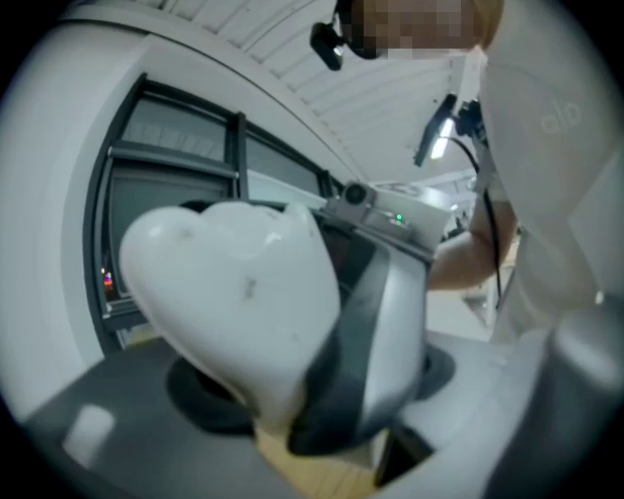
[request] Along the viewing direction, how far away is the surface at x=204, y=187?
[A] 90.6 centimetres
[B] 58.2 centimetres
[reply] A
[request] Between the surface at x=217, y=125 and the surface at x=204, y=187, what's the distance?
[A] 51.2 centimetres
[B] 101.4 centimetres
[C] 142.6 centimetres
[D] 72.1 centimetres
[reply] D
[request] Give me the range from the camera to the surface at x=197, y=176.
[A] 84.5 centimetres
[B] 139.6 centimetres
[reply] A
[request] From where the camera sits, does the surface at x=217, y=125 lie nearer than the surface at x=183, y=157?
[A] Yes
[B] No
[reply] B
